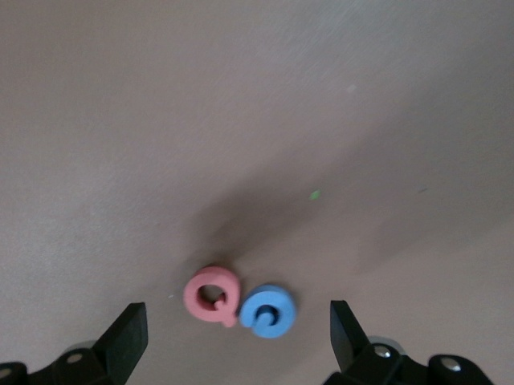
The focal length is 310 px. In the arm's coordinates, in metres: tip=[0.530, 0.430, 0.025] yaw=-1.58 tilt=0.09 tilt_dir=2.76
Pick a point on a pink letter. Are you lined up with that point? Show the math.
Pink letter: at (222, 312)
Going straight down, the gripper lands at: (241, 287)
Gap right in the image ≈ -0.011 m
Gap up in the image ≈ -0.015 m
Image right, in the arm's axes = (cos(yaw), sin(yaw)) = (cos(-1.58), sin(-1.58)) = (-0.009, -1.000)
Image up, in the arm's axes = (-sin(yaw), cos(yaw)) = (1.000, -0.009)
Move = gap right × image right + gap up × image up = -0.011 × (-0.009, -1.000) + (-0.015) × (1.000, -0.009) = (-0.015, 0.011) m
Goal = tip + move = (0.530, 0.430) + (-0.015, 0.011) = (0.515, 0.441) m
Length of the move = √((-0.015)² + 0.011²) = 0.019 m
Lined up (within 0.02 m)? 0.019 < 0.02, so yes
